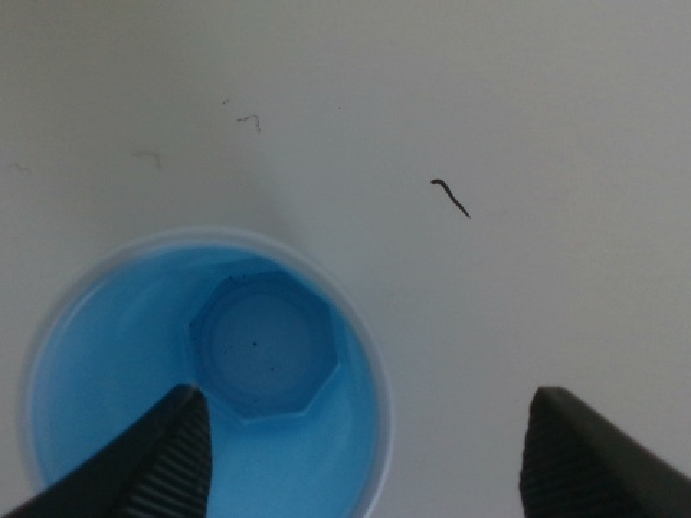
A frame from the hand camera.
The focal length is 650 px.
Left or right of the claw is the cup seen at column 256, row 338?

Left.

Question for the scene: gripper goes 6.2 centimeters ahead in its facing direction — is the cup seen at column 256, row 338 still beyond it? Return a boolean.

True

